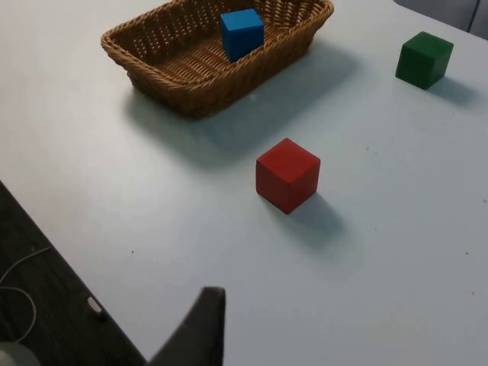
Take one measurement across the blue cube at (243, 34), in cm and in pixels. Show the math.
Physical size ≈ 5.8 cm
Edge pixels: (222, 38), (263, 31)
Size in the image = √((263 − 222)² + (38 − 31)²) = 42 px
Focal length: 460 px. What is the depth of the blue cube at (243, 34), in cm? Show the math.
Depth = focal length × physical size ÷ size in the image = 460 × 5.8 ÷ 42 = 63.5 cm
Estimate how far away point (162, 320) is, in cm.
42.2
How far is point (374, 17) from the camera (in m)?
0.771
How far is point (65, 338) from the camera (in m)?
1.260
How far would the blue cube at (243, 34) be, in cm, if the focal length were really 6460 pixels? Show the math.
Depth = focal length × physical size ÷ size in the image = 6460 × 5.8 ÷ 42 = 892.1 cm
